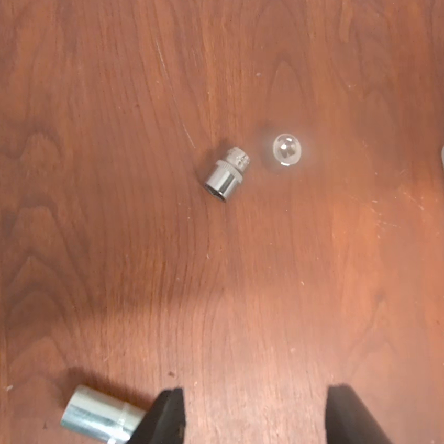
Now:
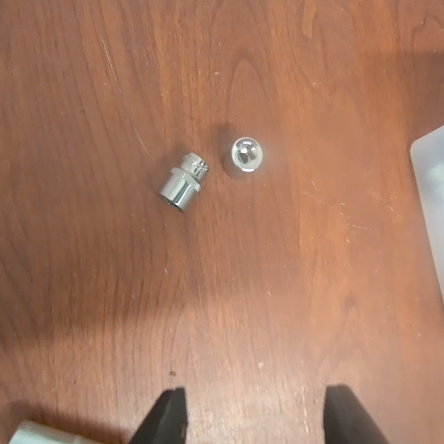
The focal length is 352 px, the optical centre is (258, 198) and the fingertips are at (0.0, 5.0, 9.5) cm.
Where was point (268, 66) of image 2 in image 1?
[306, 68]
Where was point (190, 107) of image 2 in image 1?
[234, 105]
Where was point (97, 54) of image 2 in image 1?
[151, 54]
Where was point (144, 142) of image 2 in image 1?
[191, 136]
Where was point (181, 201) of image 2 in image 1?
[226, 192]
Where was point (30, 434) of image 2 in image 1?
[86, 397]
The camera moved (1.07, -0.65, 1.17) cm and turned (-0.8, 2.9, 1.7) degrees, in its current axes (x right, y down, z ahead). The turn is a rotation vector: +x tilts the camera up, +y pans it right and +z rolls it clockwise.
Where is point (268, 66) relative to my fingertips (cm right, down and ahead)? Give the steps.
In image 1: (306, 68)
Lens distortion: small
Corrected for the turn = (306, 68) rotated by (0.8, -2.9, -1.7) degrees = (284, 62)
Disparity in x = 284 - 268 = 16 px
Pixels from centre = 284 - 258 = 26 px
Depth = (focal length * move right - pixels from centre * move ahead) / disparity = (352 * 1.07 - 26 * 1.17) / 16 = (376.64 - 30.42) / 16 = 346.22 / 16 = 21.6 cm
Right of the camera ~ 0.6 cm
Down from the camera ~ -7.6 cm
From the fingertips = (right, down, depth) - fingertips = (0.6, -7.6, 21.6) - (0.0, 5.0, 9.5) = (0.6, -12.6, 12.1) cm
Between the fingers? no
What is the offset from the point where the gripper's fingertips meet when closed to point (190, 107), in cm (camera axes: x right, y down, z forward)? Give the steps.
In image 1: (234, 105)
Lens distortion: small
Corrected for the turn = (234, 105) rotated by (0.8, -2.9, -1.7) degrees = (213, 100)
Disparity in x = 213 - 190 = 23 px
Pixels from centre = 213 - 258 = -45 px
Depth = (focal length * move right - pixels from centre * move ahead) / disparity = (352 * 1.07 - (-45) * 1.17) / 23 = (376.64 - (-52.65)) / 23 = 429.29 / 23 = 18.7 cm
Right of the camera ~ -3.6 cm
Down from the camera ~ -4.5 cm
From the fingertips = (right, down, depth) - fingertips = (-3.6, -4.5, 18.7) - (0.0, 5.0, 9.5) = (-3.6, -9.5, 9.2) cm
Between the fingers? no
